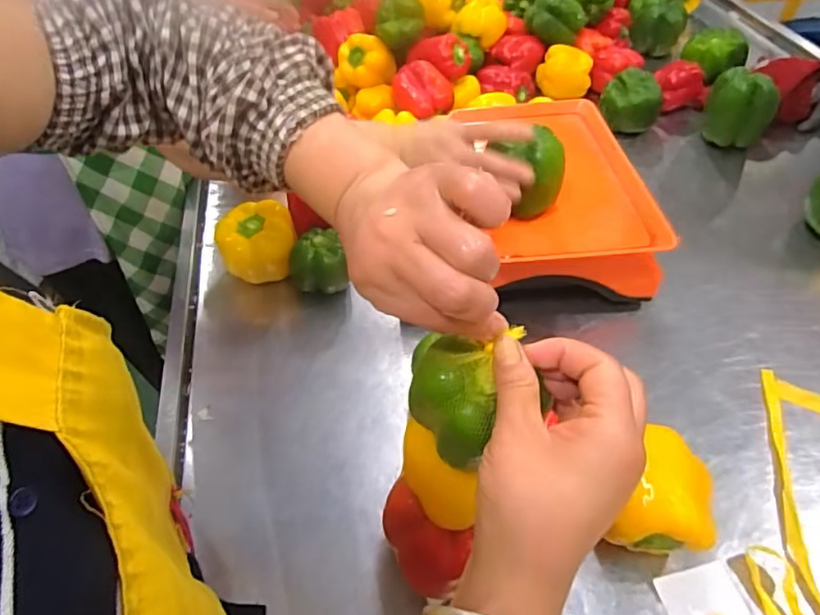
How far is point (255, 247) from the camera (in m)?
0.69
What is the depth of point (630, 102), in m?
0.85
